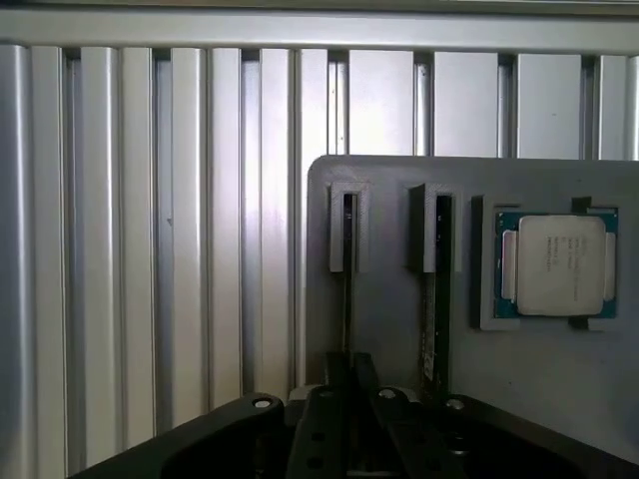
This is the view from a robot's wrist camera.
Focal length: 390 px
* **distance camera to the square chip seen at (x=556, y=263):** 0.160 m
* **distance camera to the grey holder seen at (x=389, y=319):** 0.172 m
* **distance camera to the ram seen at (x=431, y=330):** 0.162 m
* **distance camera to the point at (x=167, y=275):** 0.177 m
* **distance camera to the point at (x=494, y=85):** 0.177 m
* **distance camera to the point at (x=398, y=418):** 0.094 m
